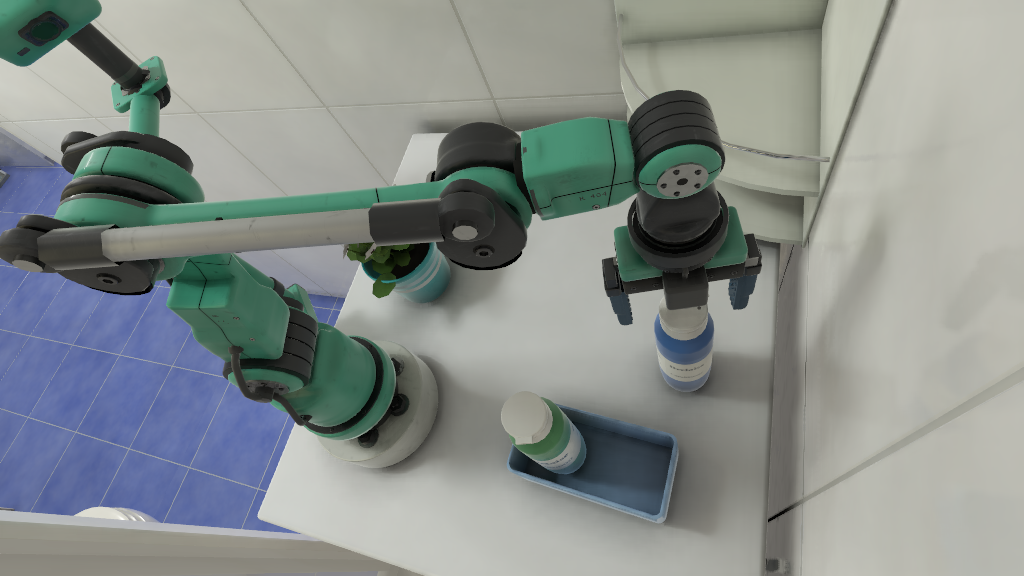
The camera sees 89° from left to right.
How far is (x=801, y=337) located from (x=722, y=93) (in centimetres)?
26.9

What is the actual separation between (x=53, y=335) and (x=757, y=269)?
2873mm

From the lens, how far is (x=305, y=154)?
105.2 cm

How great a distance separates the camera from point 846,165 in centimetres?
39.9

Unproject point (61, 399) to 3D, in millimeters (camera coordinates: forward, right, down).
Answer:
(2053, -1776, 440)

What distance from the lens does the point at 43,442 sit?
6.481 ft

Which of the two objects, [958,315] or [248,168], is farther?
[248,168]

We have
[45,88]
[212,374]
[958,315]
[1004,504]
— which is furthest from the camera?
[212,374]

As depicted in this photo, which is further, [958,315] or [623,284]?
[623,284]

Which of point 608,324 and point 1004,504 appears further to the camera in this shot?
point 608,324

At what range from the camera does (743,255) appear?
31.7 cm

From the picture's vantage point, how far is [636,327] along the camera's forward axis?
0.594 meters

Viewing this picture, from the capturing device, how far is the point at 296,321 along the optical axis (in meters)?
0.459

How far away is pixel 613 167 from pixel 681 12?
43.8 centimetres

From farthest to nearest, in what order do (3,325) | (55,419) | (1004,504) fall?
(3,325)
(55,419)
(1004,504)

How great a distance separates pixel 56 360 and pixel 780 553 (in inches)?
107.05

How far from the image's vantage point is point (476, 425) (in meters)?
0.597

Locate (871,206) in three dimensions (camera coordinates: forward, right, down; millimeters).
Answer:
(319, 220, -50)

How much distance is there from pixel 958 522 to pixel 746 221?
1.443 feet

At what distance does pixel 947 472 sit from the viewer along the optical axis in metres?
0.187

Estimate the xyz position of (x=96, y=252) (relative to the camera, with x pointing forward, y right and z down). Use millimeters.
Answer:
(229, -183, -16)

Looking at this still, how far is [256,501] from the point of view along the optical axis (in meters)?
1.596

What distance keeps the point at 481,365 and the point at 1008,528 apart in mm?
515
